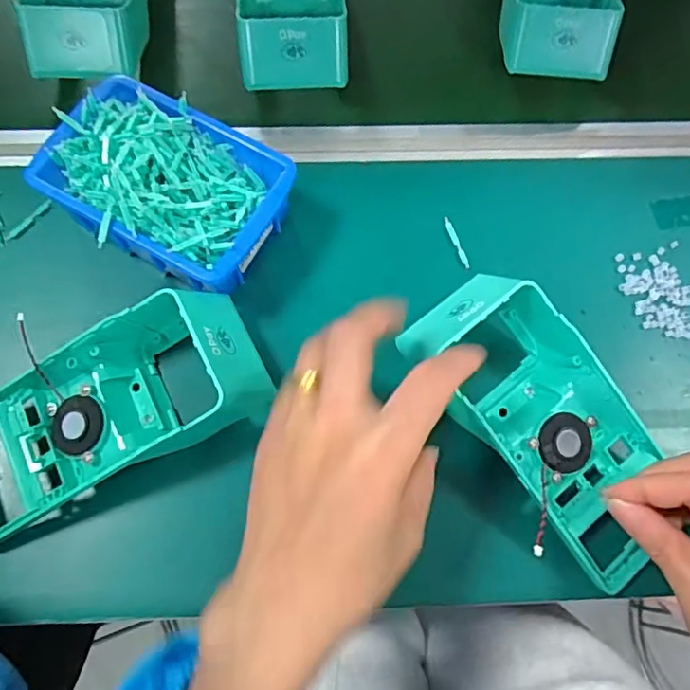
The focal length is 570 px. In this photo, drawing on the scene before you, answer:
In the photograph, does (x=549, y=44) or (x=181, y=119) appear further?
(x=549, y=44)

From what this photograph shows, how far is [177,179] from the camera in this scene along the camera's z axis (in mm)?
338

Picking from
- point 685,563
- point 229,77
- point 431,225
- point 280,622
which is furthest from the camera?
point 229,77

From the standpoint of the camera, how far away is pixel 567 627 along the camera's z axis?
463mm

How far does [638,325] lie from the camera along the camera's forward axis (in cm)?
37.8

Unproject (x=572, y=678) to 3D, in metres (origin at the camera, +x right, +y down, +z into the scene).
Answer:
(0.171, 0.250, 0.424)

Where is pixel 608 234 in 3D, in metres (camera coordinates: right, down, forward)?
(0.186, -0.078, 0.399)

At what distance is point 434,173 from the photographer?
410 mm

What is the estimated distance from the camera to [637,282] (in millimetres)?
386

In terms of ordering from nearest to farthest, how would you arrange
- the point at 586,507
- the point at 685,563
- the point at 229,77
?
the point at 685,563 → the point at 586,507 → the point at 229,77

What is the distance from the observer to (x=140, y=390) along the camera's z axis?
34.4cm

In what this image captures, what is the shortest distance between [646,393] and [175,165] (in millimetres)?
330

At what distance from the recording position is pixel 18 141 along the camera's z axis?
416 millimetres

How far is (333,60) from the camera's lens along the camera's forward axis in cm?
40.6

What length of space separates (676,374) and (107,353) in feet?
1.175

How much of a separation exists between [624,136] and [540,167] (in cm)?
8.3

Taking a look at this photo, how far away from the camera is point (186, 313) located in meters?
0.311

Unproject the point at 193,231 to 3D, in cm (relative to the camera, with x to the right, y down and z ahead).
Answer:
(-9.1, -6.8, 33.9)

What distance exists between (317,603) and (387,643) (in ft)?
0.773

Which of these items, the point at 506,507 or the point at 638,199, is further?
the point at 638,199

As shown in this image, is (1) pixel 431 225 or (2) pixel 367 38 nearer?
(1) pixel 431 225

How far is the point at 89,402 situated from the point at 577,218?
34.5 cm

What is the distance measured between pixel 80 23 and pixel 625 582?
49.7cm
